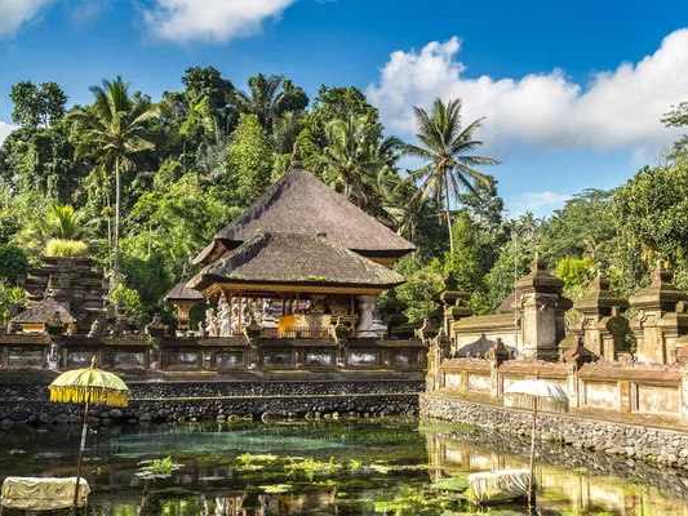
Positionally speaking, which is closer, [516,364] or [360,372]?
[516,364]

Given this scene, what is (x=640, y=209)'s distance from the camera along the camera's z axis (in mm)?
28120

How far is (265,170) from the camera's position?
61.1 m

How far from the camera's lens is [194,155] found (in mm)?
72585

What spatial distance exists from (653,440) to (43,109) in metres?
73.9

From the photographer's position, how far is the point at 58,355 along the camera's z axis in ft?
70.1

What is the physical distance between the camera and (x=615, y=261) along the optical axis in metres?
39.5

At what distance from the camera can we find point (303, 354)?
23.8 m

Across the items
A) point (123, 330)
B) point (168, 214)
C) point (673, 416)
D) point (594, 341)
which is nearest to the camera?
point (673, 416)

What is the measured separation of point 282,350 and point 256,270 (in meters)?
3.21

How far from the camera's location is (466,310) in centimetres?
2672

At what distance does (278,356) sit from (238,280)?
301 centimetres

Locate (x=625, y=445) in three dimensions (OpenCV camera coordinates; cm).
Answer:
(523, 349, 1425)

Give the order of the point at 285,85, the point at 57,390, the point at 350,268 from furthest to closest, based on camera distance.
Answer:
the point at 285,85 > the point at 350,268 > the point at 57,390

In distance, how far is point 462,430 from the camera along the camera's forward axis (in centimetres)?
1888

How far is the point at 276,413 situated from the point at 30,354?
703 centimetres

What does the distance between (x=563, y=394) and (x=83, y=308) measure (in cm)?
3036

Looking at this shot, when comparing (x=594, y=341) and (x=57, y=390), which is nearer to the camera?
(x=57, y=390)

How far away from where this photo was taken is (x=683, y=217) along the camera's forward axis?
26.8 m

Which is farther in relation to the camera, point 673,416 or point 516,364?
point 516,364

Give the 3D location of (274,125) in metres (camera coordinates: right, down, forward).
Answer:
(-6.09, -11.57, 67.72)

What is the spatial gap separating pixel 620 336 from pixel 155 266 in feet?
117

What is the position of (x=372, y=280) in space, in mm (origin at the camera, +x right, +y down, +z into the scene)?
(967, 768, 26250)
